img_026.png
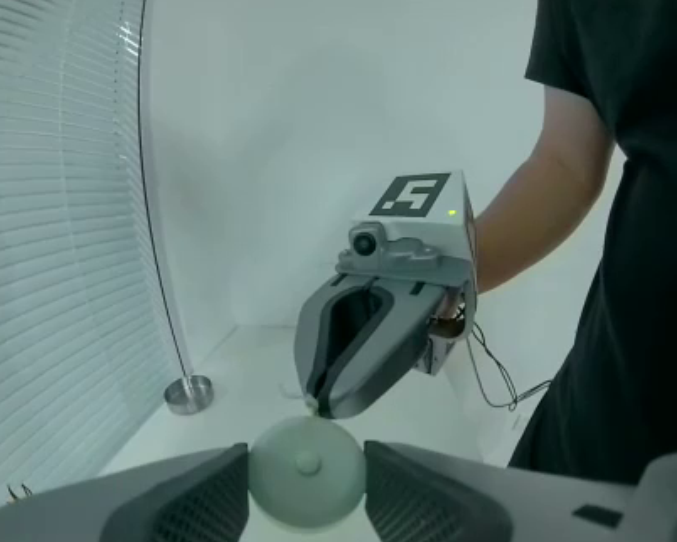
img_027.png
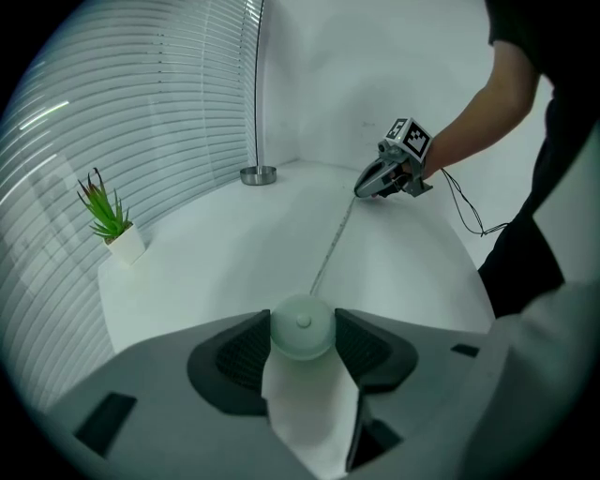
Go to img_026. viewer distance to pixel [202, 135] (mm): 630
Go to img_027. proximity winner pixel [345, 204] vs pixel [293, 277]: pixel [293, 277]
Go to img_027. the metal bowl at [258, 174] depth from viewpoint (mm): 341
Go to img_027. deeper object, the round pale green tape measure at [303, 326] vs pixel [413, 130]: pixel [413, 130]
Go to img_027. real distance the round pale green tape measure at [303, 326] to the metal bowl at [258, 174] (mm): 359
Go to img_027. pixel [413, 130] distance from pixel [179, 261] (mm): 448
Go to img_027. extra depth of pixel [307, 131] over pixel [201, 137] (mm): 300
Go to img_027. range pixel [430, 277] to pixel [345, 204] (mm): 210
